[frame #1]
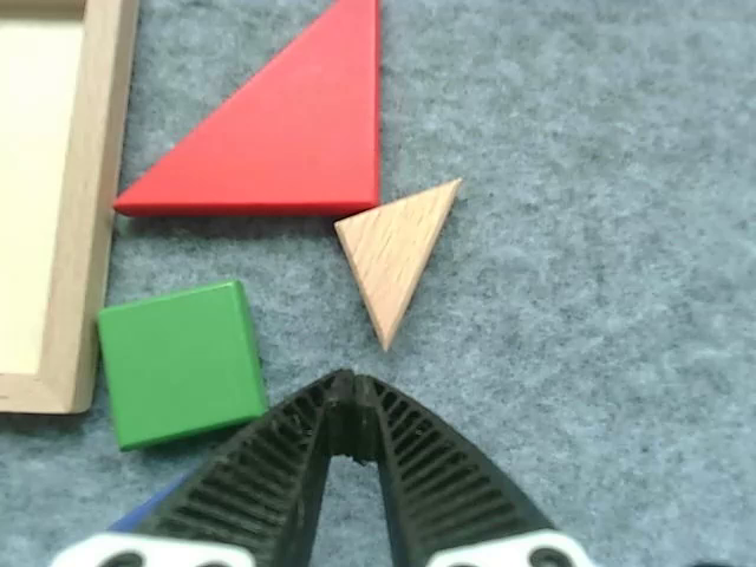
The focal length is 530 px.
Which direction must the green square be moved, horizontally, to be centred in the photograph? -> right
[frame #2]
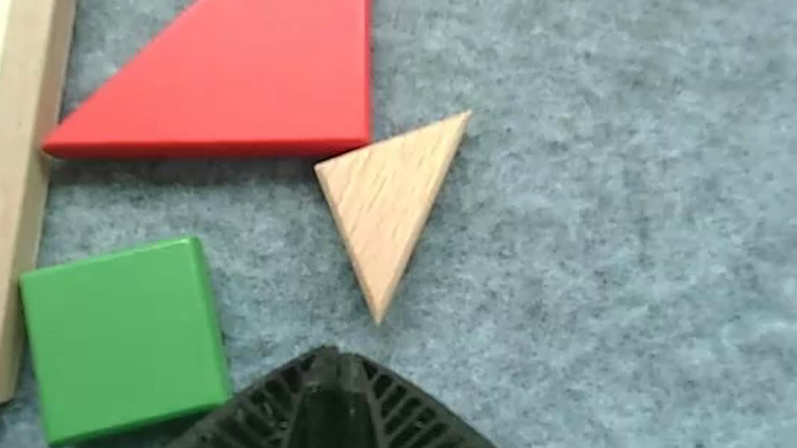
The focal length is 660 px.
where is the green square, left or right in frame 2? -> left
